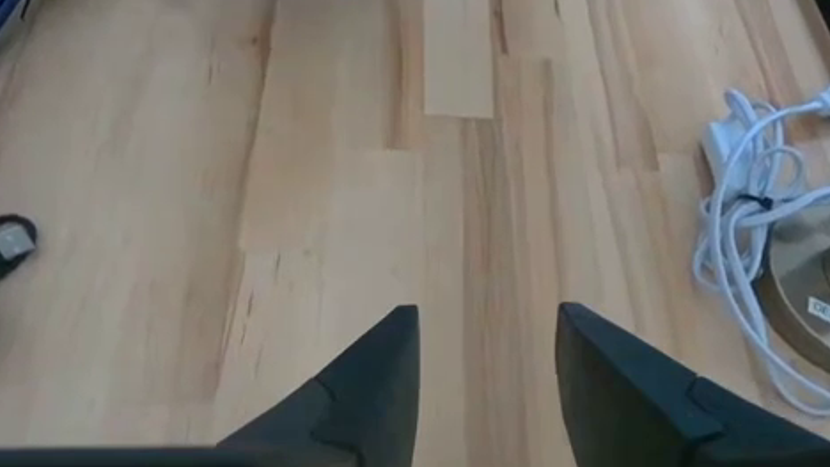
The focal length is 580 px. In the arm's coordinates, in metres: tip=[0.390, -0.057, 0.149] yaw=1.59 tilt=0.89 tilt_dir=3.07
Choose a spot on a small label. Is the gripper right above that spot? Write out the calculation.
Small label: pixel (823, 311)
Going straight down, the gripper lands at: (423, 457)
Gap right in the picture ≈ 0.197 m
Gap up in the picture ≈ 0.067 m
Picture right, in the arm's axes = (cos(yaw), sin(yaw)) = (cos(1.59), sin(1.59)) = (-0.019, 1.000)
Picture up, in the arm's axes = (-sin(yaw), cos(yaw)) = (-1.000, -0.019)
Move = gap right * picture right + gap up * picture up = 0.197 * (-0.019, 1.000) + 0.067 * (-1.000, -0.019) = (-0.071, 0.196) m
Target = tip + move = (0.390, -0.057) + (-0.071, 0.196) = (0.319, 0.139) m
Distance to move = sqrt((-0.071)^2 + 0.196^2) = 0.208 m
Lined up (within 0.02 m)? 0.208 >= 0.02, so no
